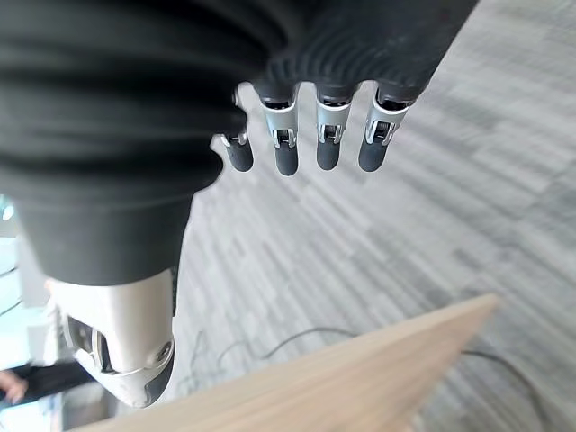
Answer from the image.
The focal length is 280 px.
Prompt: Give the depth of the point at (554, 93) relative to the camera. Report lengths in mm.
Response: 536 mm

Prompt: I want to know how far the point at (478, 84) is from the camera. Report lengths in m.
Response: 0.631 m

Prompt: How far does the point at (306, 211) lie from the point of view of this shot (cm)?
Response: 101.1 cm

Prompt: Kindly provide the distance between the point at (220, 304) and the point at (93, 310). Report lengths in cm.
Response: 145.2 cm

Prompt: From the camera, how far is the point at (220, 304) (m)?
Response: 1.448 m

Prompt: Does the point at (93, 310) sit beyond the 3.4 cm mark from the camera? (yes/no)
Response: yes

